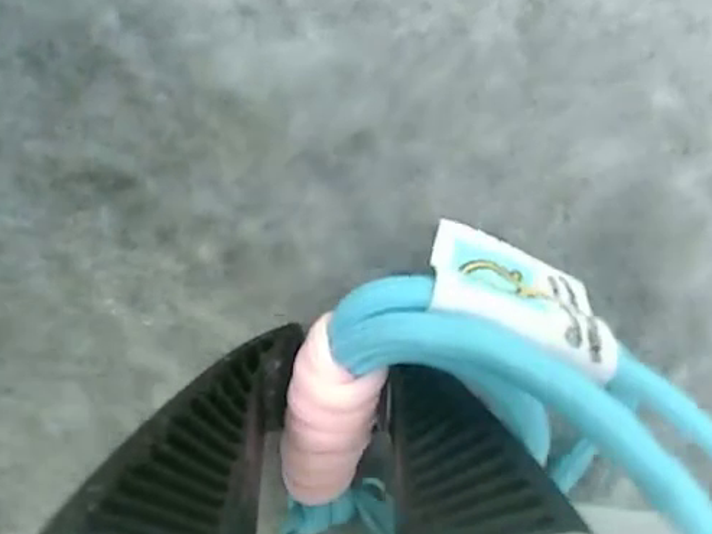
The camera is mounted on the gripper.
**Question:** How far is pixel <634, 345> located from pixel <455, 313>? Give it in mm.
**Answer:** 53

**Question:** Check if pixel <455, 313> is closer to camera than pixel <634, 345>.
**Answer:** yes

**Question:** what is distance of pixel <109, 266> to the camera
Give it in mm.
**Answer:** 111

**Question:** Is the gap between the camera and pixel <171, 178> smaller than 70 millimeters?
**Answer:** no

